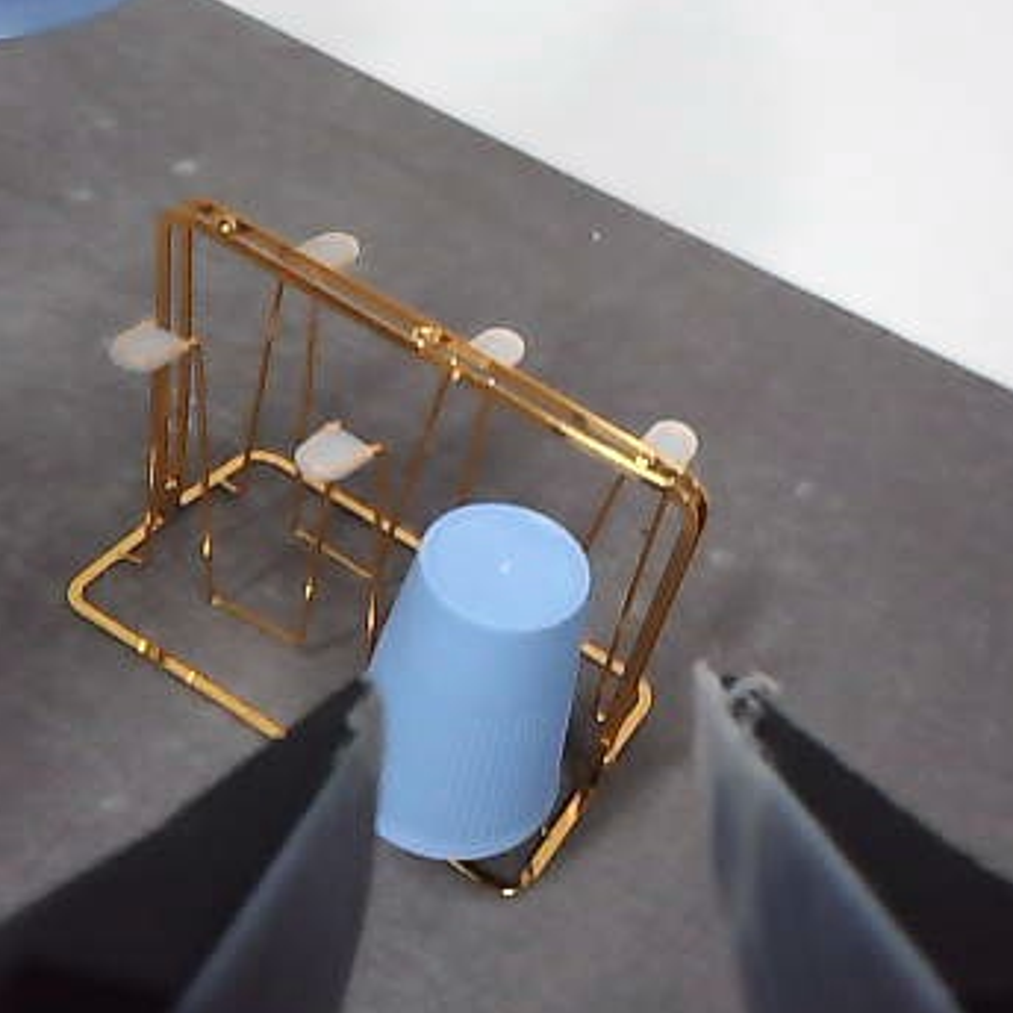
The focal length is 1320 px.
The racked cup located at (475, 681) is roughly 7 cm across.
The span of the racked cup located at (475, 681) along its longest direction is 13 cm.
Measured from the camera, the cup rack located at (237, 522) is 60 cm away.
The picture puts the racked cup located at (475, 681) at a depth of 41 cm.
